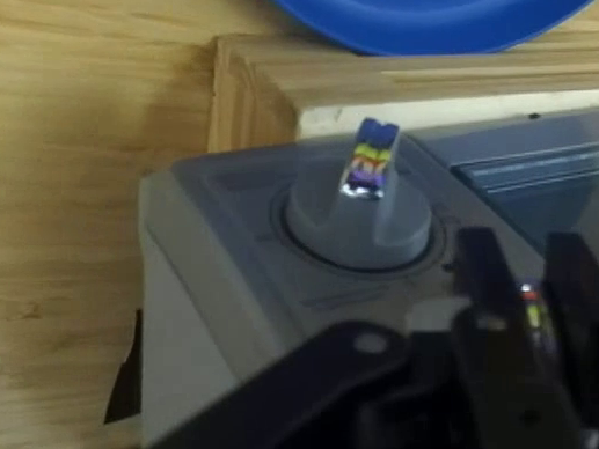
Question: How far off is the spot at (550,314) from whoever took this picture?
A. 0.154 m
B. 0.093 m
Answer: A

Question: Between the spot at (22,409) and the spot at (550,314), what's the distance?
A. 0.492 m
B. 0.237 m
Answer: B

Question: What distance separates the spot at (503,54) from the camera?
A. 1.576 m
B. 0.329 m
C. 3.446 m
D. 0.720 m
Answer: B

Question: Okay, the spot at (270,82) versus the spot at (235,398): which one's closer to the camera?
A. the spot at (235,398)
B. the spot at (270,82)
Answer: A

